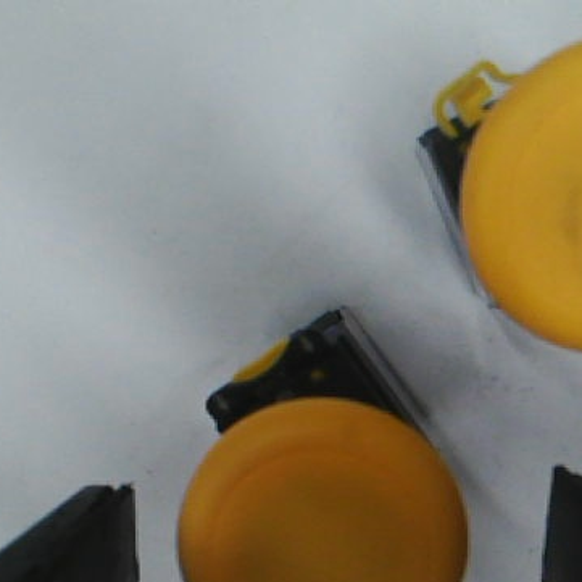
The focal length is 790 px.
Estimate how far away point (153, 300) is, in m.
0.17
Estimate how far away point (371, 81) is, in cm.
16.5
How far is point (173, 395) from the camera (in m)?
0.18
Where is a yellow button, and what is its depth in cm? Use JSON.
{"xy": [324, 516], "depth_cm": 10.2}
